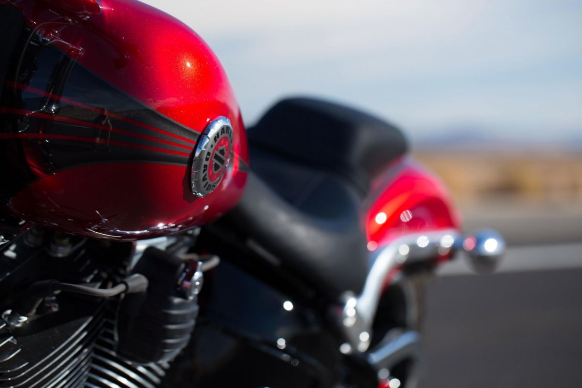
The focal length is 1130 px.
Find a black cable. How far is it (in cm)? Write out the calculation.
Location: (57, 286)
Opposite edges: (14, 307), (147, 281)
Size in the image = √((147 - 14)² + (307 - 281)²) = 136 px
Actual size ≈ 15.1 cm
Distance = focal length · actual size / size in the image = 1130 · 15.1 / 136 = 125.5 cm
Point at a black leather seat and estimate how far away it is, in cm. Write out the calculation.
Location: (314, 188)
Opposite edges: (309, 280), (321, 102)
Size in the image = √((321 - 309)² + (280 - 102)²) = 178 px
Actual size ≈ 29.4 cm
Distance = focal length · actual size / size in the image = 1130 · 29.4 / 178 = 186.6 cm
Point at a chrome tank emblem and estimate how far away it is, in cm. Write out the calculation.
Location: (211, 157)
Opposite edges: (199, 196), (224, 117)
Size in the image = √((224 - 199)² + (196 - 117)²) = 83 px
Actual size ≈ 9.1 cm
Distance = focal length · actual size / size in the image = 1130 · 9.1 / 83 = 123.9 cm
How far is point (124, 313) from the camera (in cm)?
136.8
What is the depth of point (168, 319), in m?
1.357
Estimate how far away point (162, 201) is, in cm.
121.3
